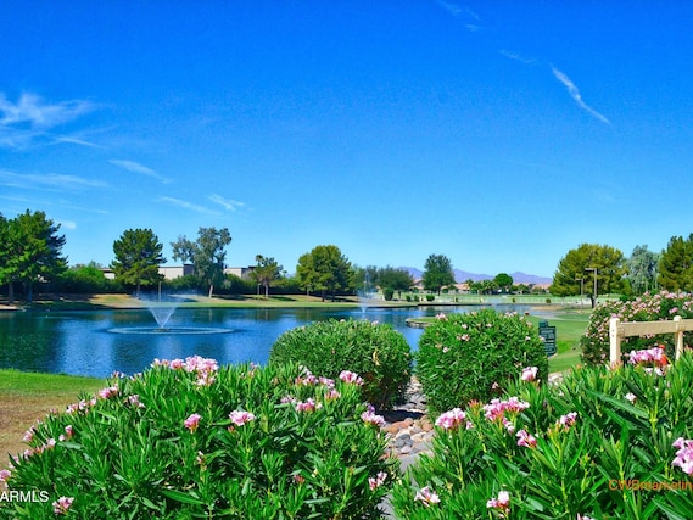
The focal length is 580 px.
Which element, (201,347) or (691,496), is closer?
(691,496)

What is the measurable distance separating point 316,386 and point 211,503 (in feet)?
3.40

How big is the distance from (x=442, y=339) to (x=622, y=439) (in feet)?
20.9

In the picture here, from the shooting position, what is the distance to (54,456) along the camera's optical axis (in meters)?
2.71

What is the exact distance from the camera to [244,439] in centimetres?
244

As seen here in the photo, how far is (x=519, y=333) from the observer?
26.0 ft

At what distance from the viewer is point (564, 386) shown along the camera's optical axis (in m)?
2.27

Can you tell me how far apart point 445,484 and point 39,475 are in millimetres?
1856

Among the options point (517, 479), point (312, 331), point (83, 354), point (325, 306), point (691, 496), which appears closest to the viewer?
point (691, 496)

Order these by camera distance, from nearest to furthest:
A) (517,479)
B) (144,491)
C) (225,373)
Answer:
(517,479)
(144,491)
(225,373)

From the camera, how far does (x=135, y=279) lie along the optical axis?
72074 millimetres

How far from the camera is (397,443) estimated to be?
7023mm

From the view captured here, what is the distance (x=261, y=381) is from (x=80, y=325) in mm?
35955

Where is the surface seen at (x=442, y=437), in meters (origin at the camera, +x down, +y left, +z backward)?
(0.69, -0.37, -2.22)

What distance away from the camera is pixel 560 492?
5.69 feet

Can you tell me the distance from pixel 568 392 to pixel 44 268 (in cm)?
6317

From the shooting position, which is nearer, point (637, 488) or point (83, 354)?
point (637, 488)

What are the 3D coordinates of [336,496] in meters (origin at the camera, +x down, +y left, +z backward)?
(1.05, 0.04, -2.56)

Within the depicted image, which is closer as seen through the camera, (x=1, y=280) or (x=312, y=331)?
(x=312, y=331)

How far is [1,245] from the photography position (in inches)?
2173

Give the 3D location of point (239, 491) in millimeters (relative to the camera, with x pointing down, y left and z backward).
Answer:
(954, 441, -2374)

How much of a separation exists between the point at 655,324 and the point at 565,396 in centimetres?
420

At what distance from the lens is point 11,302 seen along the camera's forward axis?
55.3 metres
